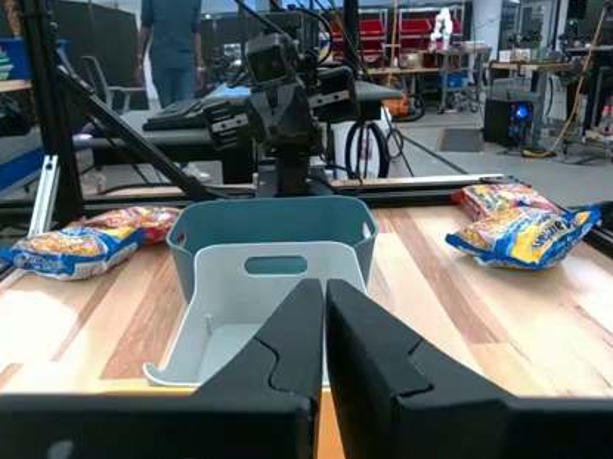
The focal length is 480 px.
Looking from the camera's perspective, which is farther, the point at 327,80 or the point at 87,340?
the point at 327,80

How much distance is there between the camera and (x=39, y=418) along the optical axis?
0.109ft

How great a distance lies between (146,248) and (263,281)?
0.243 metres

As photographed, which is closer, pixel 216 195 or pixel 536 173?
pixel 216 195

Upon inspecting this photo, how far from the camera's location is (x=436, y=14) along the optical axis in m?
4.820

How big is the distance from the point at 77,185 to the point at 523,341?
0.650 metres

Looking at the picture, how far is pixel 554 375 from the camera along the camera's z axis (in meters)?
0.384

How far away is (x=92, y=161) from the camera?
900 mm

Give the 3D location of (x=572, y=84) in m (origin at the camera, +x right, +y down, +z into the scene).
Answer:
(2.675, -1.463, 4.908)

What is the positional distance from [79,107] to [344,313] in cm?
73.0

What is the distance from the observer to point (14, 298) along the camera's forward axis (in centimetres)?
49.9

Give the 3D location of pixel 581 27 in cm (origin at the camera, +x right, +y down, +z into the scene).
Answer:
(252.0, -186.3, 445.8)

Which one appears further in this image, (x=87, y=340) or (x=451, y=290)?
(x=451, y=290)

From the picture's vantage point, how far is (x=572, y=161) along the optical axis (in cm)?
464.6

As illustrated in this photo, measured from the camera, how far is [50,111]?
67.2cm

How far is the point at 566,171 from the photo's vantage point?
434.4cm

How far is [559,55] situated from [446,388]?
5.332 m

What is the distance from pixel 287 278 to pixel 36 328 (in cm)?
24.6

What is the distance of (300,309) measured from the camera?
87 millimetres

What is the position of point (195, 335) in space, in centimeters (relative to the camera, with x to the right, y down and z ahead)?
(-9.4, 9.0, 40.3)

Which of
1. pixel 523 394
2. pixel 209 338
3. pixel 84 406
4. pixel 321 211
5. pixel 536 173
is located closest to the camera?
pixel 84 406

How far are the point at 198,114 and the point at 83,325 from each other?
85.7 centimetres

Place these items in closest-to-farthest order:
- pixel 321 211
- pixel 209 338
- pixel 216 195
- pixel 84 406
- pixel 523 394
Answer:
pixel 84 406
pixel 523 394
pixel 209 338
pixel 321 211
pixel 216 195
